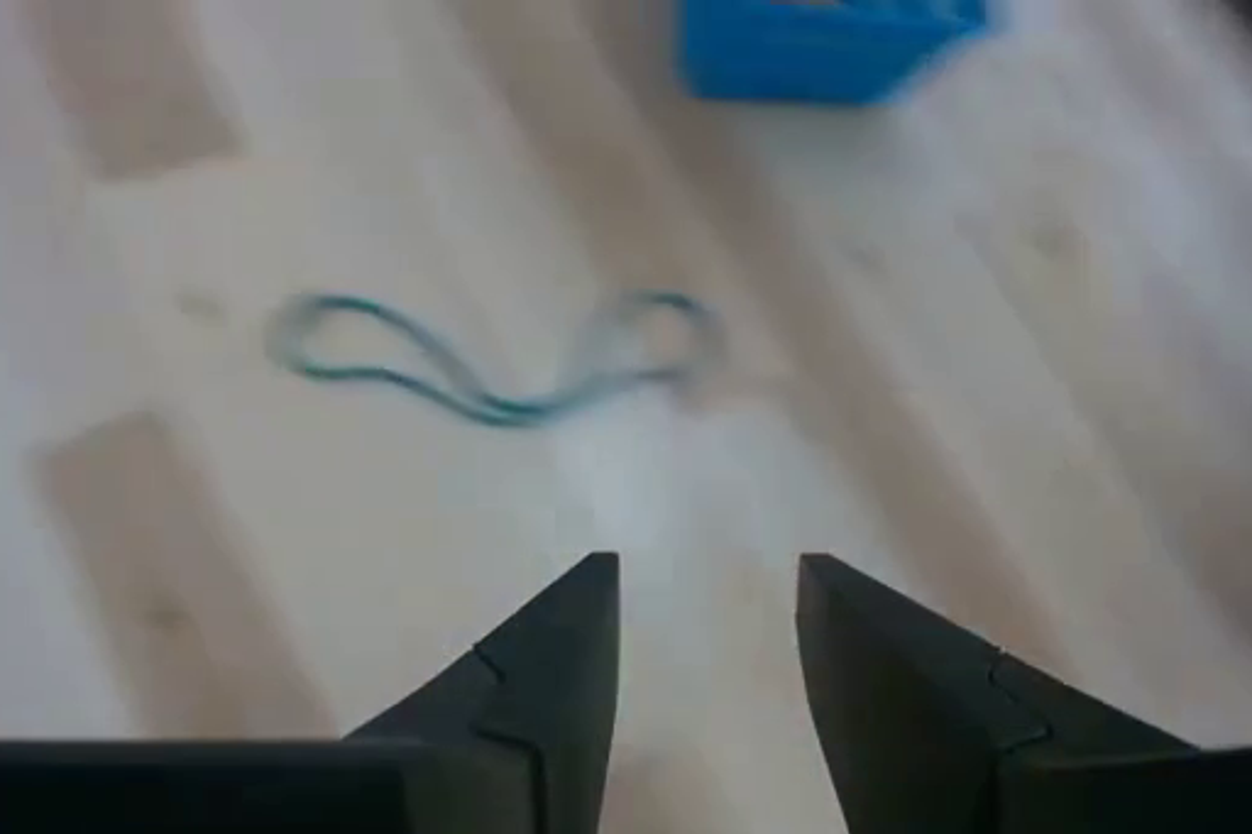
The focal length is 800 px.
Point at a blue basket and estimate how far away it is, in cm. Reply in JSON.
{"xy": [766, 50], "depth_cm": 28.4}
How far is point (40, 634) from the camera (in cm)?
20.7
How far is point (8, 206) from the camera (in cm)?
23.8
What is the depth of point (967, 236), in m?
0.33
